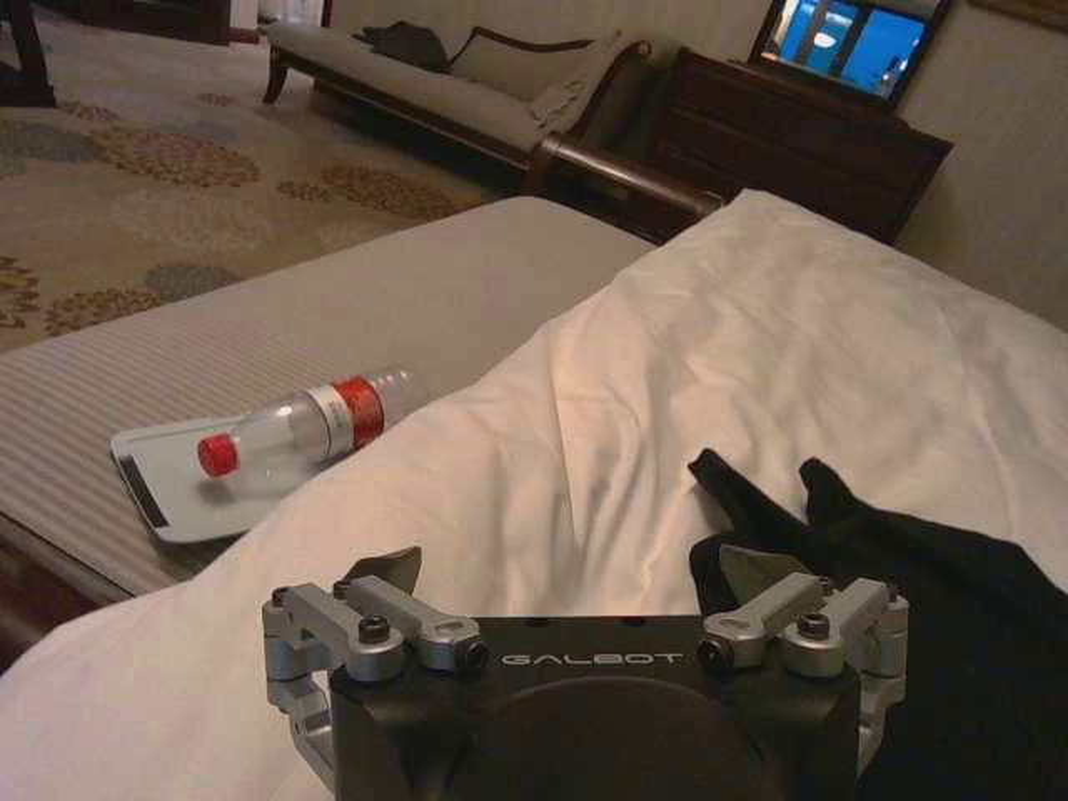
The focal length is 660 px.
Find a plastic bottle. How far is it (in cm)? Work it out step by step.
Pixel: (321, 424)
Endpoints: (202, 467), (421, 386)
Size in pixels = sqrt((421 - 202)^2 + (467 - 386)^2) = 233 px
True size: about 20.6 cm
Depth = focal length * true size / size in pixels = 660 * 20.6 / 233 = 58.4 cm
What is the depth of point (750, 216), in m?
1.281
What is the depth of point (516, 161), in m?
2.865
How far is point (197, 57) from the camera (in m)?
3.437
